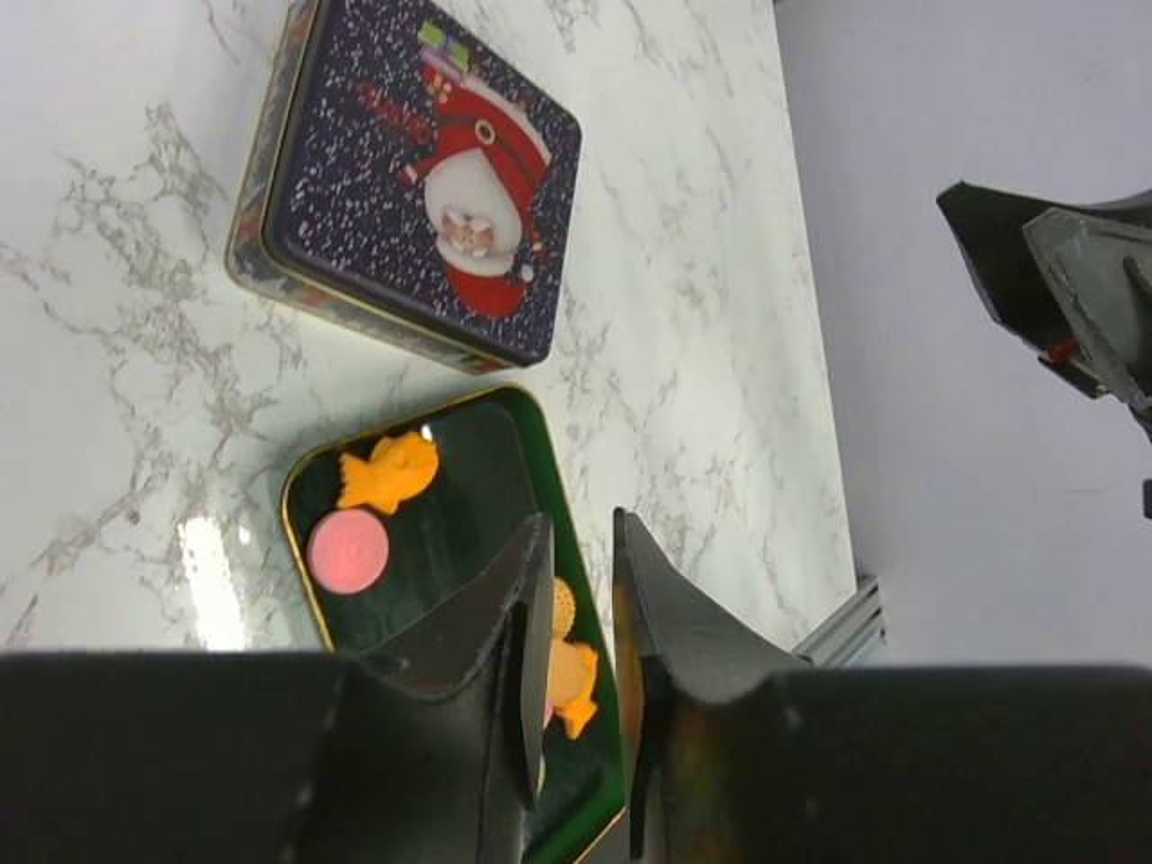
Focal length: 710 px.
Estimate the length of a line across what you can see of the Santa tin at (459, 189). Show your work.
Real span ≈ 17.5 cm
Opposite edges: (259, 137), (569, 218)
Apparent span = sqrt((569 - 259)^2 + (218 - 137)^2) = 320 px
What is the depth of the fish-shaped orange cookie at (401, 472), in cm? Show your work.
Real span ≈ 5.2 cm
Opposite edges: (341, 468), (435, 475)
Apparent span = sqrt((435 - 341)^2 + (475 - 468)^2) = 94 px
Depth = focal length * real span / apparent span = 710 * 5.2 / 94 = 39.3 cm
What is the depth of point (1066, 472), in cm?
73.0
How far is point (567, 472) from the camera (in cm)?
50.9
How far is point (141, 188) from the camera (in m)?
0.320
